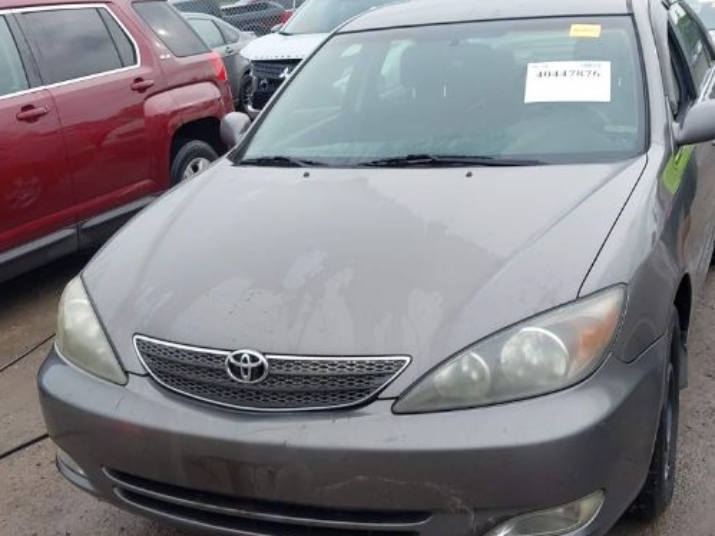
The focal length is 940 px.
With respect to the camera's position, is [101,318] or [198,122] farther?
[198,122]

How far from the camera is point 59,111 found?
556 centimetres

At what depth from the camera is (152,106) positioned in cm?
624

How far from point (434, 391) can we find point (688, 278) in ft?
4.78

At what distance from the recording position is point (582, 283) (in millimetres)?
2489

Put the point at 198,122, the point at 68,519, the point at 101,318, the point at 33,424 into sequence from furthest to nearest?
the point at 198,122 → the point at 33,424 → the point at 68,519 → the point at 101,318

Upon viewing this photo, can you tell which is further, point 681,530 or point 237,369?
point 681,530

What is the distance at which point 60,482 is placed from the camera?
3.62 m

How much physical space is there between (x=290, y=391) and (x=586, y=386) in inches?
29.9

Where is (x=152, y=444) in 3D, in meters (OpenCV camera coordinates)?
(-0.55, 0.48, 2.50)

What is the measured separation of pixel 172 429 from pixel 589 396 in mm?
1087

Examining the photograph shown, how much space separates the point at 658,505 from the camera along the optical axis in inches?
113

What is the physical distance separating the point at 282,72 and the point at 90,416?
8.58m

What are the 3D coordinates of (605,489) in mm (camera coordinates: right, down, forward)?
(645, 576, 2387)

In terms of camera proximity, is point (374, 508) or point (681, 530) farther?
point (681, 530)

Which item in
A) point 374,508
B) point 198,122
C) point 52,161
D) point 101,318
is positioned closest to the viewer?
point 374,508

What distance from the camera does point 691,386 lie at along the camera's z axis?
13.1 ft

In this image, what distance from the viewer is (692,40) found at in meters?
4.72

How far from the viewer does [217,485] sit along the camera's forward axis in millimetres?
2441

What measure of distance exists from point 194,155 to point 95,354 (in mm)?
4114

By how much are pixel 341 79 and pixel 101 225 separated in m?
2.37

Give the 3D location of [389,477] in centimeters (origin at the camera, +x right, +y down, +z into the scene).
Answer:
(8, 52, 228)

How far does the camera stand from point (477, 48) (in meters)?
3.84
